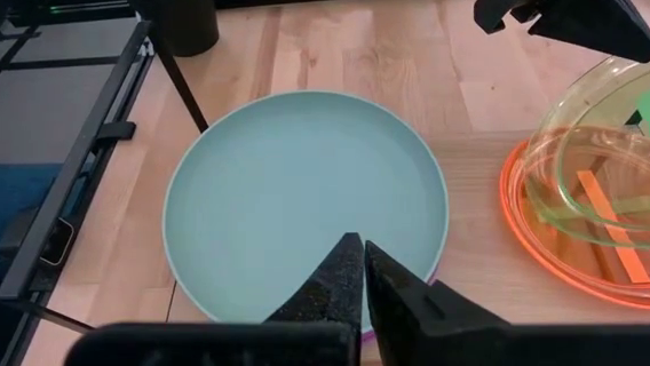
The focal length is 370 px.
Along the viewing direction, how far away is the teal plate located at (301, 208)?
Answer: 28.0 centimetres
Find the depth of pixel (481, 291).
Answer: 26.2 centimetres
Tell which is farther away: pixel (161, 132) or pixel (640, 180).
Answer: Pixel (161, 132)
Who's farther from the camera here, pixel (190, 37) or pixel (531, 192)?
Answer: Pixel (190, 37)
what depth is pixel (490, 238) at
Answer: 28.3 centimetres
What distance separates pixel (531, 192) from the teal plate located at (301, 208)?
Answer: 18.5 centimetres
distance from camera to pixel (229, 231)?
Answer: 27.0 centimetres
